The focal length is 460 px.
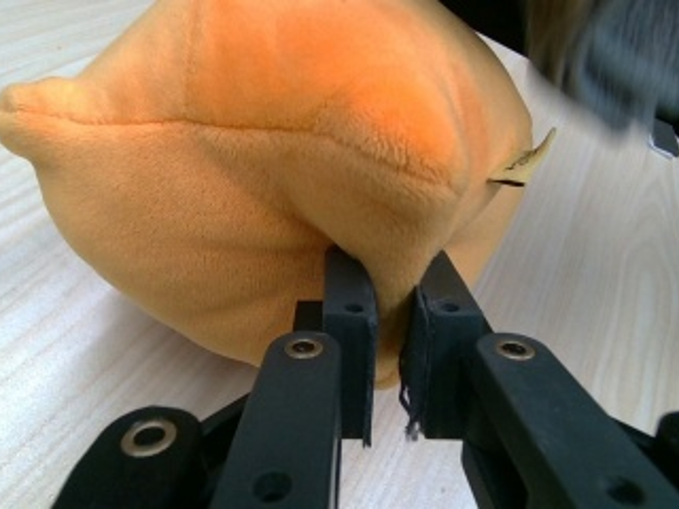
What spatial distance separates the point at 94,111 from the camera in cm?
9.3

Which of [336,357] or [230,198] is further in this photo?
[230,198]

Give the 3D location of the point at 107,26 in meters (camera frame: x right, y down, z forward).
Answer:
(-0.133, -0.130, 0.262)

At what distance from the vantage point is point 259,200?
93 mm

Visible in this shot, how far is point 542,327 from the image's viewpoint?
20.6cm

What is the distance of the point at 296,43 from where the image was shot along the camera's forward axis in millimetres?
89

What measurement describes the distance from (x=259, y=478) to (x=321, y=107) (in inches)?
2.33

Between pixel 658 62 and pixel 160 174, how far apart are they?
0.13 metres

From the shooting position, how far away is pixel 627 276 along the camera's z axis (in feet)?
0.80

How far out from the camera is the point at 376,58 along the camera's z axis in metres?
0.08

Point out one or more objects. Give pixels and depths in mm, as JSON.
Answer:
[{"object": "orange plush toy", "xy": [253, 168], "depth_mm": 89}]

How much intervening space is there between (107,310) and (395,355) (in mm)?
111

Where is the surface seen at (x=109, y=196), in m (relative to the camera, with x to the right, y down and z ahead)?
(-0.047, -0.012, 0.094)

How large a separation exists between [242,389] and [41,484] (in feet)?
0.20

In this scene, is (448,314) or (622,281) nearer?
(448,314)

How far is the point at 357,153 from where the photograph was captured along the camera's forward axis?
7.8 centimetres

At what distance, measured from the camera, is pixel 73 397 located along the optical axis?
0.14 metres

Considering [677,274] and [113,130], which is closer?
[113,130]
